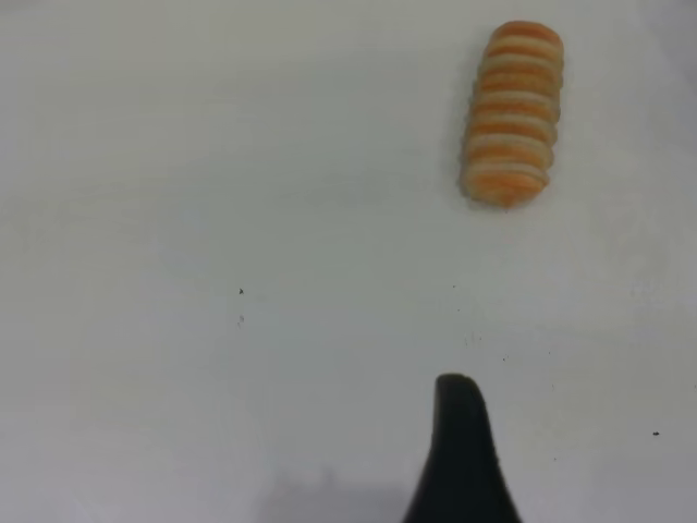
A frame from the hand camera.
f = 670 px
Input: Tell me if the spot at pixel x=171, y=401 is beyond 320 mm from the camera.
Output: yes
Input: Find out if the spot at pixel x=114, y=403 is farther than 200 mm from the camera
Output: yes
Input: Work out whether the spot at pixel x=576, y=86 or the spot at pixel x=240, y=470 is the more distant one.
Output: That would be the spot at pixel x=576, y=86.
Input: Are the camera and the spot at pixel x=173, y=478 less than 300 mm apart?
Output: no
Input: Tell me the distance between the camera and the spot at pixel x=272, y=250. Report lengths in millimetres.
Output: 492 mm from the camera.
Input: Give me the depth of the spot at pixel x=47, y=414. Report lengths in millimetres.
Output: Around 460 mm.
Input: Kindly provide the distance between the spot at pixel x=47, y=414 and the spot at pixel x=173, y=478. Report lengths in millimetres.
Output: I'd say 100 mm.
